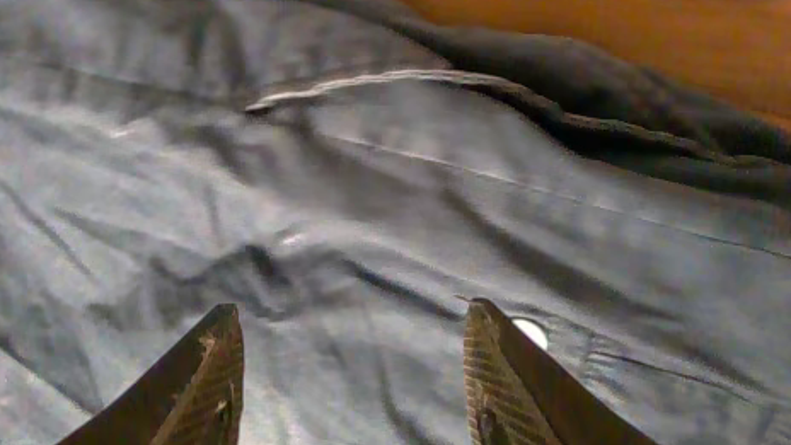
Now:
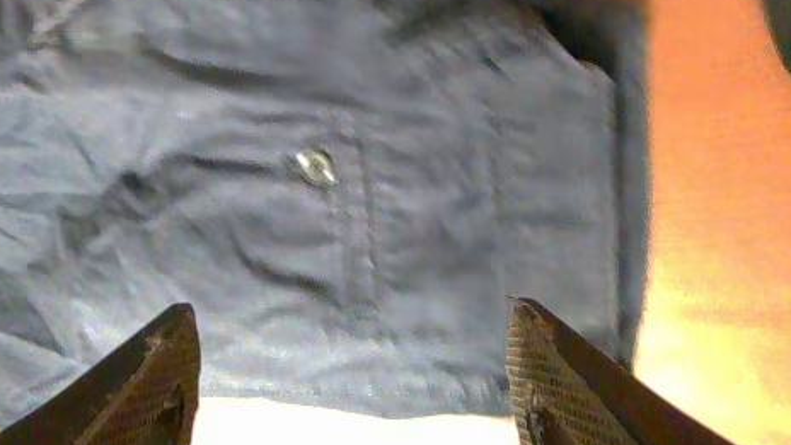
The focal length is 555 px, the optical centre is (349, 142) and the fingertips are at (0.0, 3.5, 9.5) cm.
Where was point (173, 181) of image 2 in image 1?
[319, 282]
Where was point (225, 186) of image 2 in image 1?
[392, 317]
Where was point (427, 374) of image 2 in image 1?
out of view
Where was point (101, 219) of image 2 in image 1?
[209, 292]
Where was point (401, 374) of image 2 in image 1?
out of view
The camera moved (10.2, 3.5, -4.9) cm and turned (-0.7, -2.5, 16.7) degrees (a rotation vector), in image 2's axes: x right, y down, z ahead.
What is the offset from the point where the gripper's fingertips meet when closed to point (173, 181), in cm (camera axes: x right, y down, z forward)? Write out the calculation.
Match in image 1: (319, 282)
Lens distortion: small
Corrected for the turn = (319, 282) rotated by (0.7, 2.5, -16.7) degrees = (383, 274)
Shift in x = 383 - 173 = 210 px
Pixels from centre = 383 - 349 = 34 px
Depth = (focal length * move right - pixels from centre * move ahead) / shift = (555 * 10.2 - 34 * (-4.9)) / 210 = (5661 - (-166.6)) / 210 = 5827.6 / 210 = 27.8 cm
Right of the camera = (x - centre x) * depth / focal length = (173 - 349) * 27.8 / 555 = -8.8 cm
Down from the camera = (y - centre y) * depth / focal length = (181 - 142) * 27.8 / 555 = 2.0 cm
Offset = (right, down, depth) - fingertips = (-8.8, 2.0, 27.8) - (0.0, 3.5, 9.5) = (-8.8, -1.5, 18.3) cm
Between the fingers? no
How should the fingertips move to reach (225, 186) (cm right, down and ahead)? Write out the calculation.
Match in image 1: (392, 317)
Lens distortion: small
Corrected for the turn = (392, 317) rotated by (0.7, 2.5, -16.7) degrees = (464, 287)
Shift in x = 464 - 225 = 239 px
Pixels from centre = 464 - 349 = 115 px
Depth = (focal length * move right - pixels from centre * move ahead) / shift = (555 * 10.2 - 115 * (-4.9)) / 239 = (5661 - (-563.5)) / 239 = 6224.5 / 239 = 26.0 cm
Right of the camera = (x - centre x) * depth / focal length = (225 - 349) * 26.0 / 555 = -5.8 cm
Down from the camera = (y - centre y) * depth / focal length = (186 - 142) * 26.0 / 555 = 2.1 cm
Offset = (right, down, depth) - fingertips = (-5.8, 2.1, 26.0) - (0.0, 3.5, 9.5) = (-5.8, -1.4, 16.5) cm
Between the fingers? no
